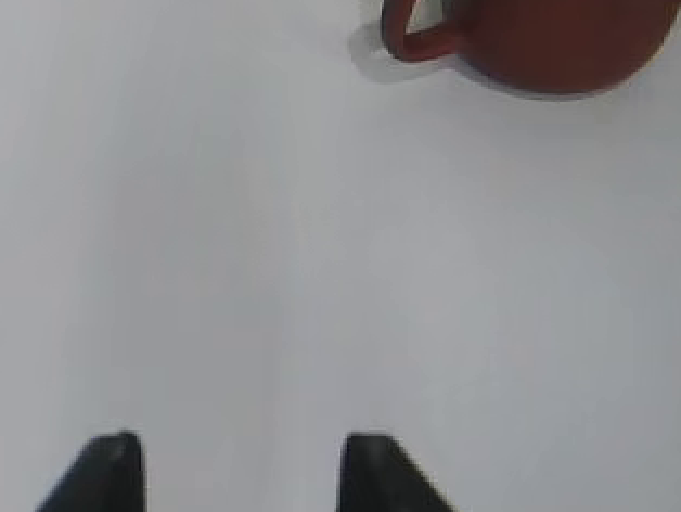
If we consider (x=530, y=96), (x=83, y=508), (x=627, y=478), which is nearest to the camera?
(x=83, y=508)

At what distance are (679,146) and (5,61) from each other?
0.265m

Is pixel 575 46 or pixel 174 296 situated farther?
pixel 575 46

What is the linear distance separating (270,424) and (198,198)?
0.318 feet

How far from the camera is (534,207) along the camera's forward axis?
0.389 m

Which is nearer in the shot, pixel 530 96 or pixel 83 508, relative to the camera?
pixel 83 508

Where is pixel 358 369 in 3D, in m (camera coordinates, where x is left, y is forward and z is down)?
(-0.006, 0.339, 0.036)

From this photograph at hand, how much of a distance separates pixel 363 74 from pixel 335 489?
185 mm

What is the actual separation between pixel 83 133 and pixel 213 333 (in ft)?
0.355

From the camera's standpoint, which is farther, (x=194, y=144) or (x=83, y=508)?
(x=194, y=144)

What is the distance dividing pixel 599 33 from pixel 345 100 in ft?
0.313

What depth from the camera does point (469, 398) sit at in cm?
33.6

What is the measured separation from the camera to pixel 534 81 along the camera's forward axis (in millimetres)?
420

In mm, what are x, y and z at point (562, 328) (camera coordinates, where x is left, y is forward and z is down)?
(-71, 355, 23)

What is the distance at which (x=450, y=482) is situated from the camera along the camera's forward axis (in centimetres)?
31.6

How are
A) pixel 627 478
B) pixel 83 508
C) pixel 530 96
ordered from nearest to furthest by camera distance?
pixel 83 508, pixel 627 478, pixel 530 96

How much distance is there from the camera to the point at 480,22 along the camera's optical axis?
16.49 inches

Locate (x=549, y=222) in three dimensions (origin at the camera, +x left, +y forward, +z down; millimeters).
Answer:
(-72, 385, -12)

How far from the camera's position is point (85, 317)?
34.5 cm

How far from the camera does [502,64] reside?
16.61 inches

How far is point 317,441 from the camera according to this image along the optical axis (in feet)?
1.055

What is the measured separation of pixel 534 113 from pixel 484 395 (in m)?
0.133

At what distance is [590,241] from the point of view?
1.248ft
